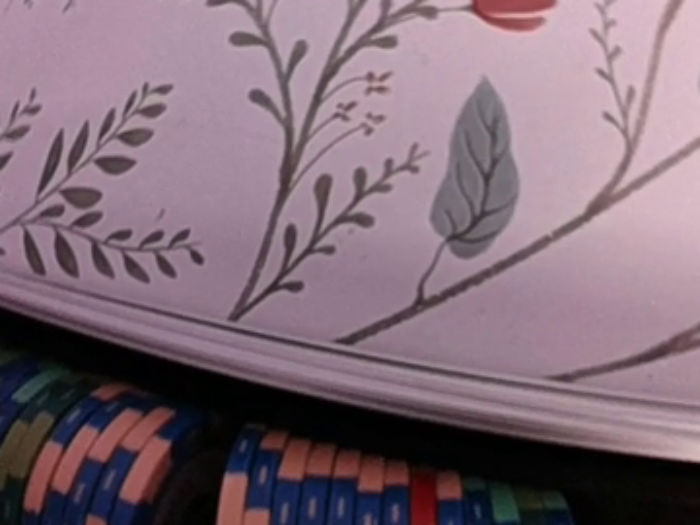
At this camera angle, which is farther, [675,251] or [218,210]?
[218,210]

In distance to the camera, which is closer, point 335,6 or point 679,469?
point 679,469

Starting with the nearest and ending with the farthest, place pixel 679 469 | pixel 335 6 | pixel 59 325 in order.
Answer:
pixel 679 469, pixel 59 325, pixel 335 6

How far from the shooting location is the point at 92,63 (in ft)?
0.439

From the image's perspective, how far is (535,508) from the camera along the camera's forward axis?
0.257 ft

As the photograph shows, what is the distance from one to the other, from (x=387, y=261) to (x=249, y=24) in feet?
0.179

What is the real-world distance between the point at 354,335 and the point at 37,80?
0.093 meters

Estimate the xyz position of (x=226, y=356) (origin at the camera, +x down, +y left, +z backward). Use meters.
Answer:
(0.013, 0.016, -0.087)

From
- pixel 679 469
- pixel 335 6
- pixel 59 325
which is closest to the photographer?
pixel 679 469

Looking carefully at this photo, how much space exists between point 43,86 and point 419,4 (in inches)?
3.39

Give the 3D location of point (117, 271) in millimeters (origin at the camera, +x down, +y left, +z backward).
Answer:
(2, 47, -129)

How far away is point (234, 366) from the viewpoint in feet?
0.284

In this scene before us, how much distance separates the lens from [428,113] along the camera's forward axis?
0.115 m

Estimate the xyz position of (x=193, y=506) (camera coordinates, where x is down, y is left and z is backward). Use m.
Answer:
(0.034, 0.022, -0.086)

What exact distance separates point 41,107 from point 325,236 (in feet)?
0.243

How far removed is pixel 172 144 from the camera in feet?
0.418

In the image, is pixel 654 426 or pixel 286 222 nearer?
pixel 654 426

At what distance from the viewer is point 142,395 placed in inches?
3.59

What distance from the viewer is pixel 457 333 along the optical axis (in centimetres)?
11.2

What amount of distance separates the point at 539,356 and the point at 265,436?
0.049m

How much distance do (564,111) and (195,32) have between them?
0.246 ft

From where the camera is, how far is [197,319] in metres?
0.124

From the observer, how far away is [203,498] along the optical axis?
88 mm
